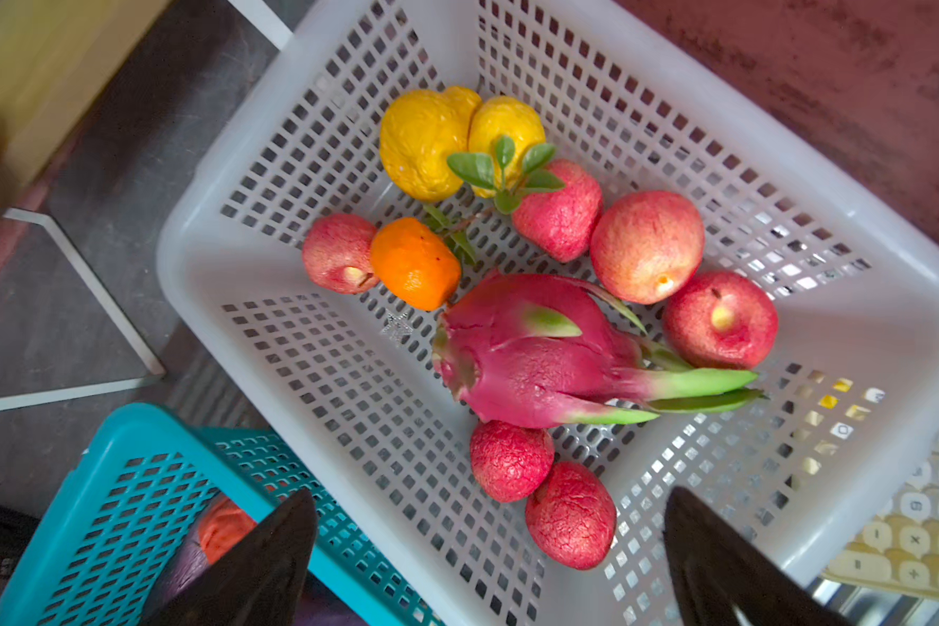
Pretend the robot grabs the white basket located at <796, 467> and brings it to the orange fruit located at <414, 263>. Does the gripper carry it left or right in the frame?
left
State whether the red apple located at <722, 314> appears to the left or right of the gripper in the photo.
right
Compared to the white basket located at <796, 467>, is the orange fruit located at <414, 263> down or up on screen?
up
